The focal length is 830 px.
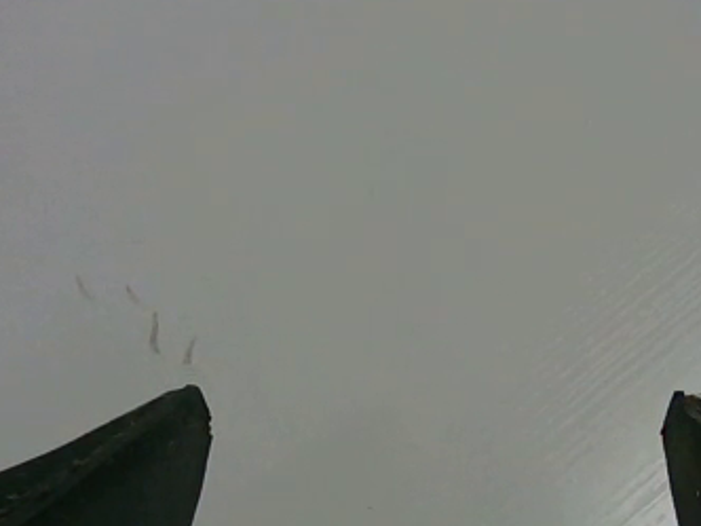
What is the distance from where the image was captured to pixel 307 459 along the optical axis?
30.3 centimetres

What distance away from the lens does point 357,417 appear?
1.002ft

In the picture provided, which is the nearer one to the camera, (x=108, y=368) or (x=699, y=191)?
(x=699, y=191)

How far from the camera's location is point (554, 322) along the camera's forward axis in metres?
0.303

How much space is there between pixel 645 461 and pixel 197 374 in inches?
6.71

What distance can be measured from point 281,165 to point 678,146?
165 mm

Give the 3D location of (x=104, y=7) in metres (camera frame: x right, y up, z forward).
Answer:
(-0.114, 0.120, 0.417)

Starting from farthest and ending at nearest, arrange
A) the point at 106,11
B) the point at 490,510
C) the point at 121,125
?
1. the point at 106,11
2. the point at 121,125
3. the point at 490,510

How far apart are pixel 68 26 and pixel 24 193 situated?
0.089 meters

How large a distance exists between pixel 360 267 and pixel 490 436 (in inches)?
3.38

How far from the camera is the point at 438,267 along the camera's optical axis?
32.4 cm

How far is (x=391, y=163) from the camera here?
1.143 feet

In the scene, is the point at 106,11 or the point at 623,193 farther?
the point at 106,11

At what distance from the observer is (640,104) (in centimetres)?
33.5

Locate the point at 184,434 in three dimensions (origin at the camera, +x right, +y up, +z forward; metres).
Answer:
(-0.027, -0.029, 0.143)

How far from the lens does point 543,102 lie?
0.346 metres

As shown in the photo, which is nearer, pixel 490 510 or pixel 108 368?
pixel 490 510

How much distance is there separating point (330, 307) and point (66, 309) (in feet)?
0.358

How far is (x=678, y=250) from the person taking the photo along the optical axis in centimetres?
30.5

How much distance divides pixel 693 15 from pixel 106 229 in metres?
0.267

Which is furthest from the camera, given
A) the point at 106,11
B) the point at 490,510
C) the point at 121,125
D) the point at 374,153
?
the point at 106,11

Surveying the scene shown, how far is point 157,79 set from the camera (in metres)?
0.393

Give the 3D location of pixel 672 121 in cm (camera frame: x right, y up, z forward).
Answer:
(13.2, 5.8, 32.9)
